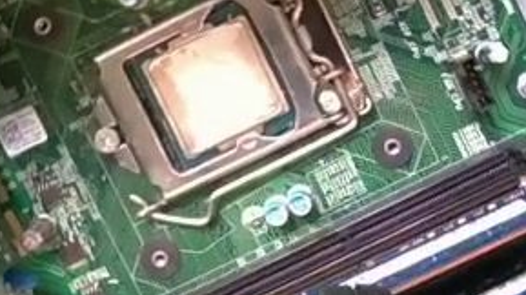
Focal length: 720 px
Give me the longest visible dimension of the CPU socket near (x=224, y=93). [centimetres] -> Probably 7.2 centimetres.
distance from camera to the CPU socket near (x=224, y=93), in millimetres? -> About 201 millimetres.
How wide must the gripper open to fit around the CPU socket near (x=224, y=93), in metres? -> The CPU socket near (x=224, y=93): about 0.051 metres.
